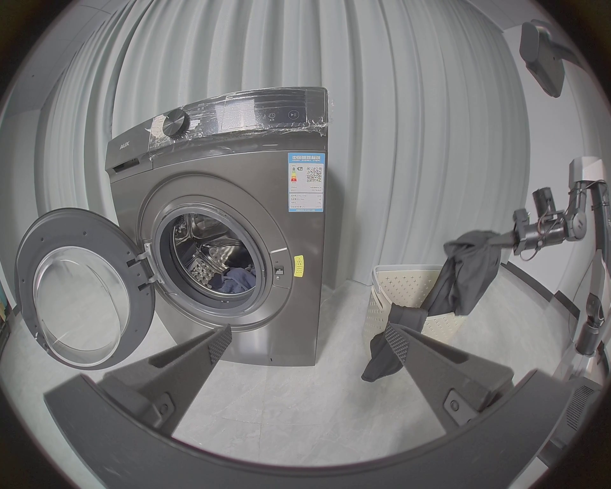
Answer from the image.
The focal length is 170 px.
**Question:** camera-to-pixel (367,284) minus camera-to-steel drum at (204,248), in cm?
**Answer:** 35.3 centimeters.

**Question:** From the camera, how far is the blue cloth at (235,279), in cm?
**Answer:** 54.9 centimeters.

**Question:** pixel (364,292) or pixel (345,162) nearer to camera
**Answer:** Pixel (345,162).

**Question:** Camera distance of pixel (335,174), in cm?
**Answer:** 78.8 centimeters.

**Question:** Find the distance between pixel (312,233) and the camera. Answer in cm.
**Answer:** 33.6 centimeters.

**Question:** Of the two, pixel (194,354) and pixel (298,304), which is closest to the camera?
**Answer:** Pixel (194,354).

**Question:** I'm wondering how far the steel drum at (204,248) is from the blue cloth at (235,279). Answer in cm.
**Answer:** 28.4 centimeters.

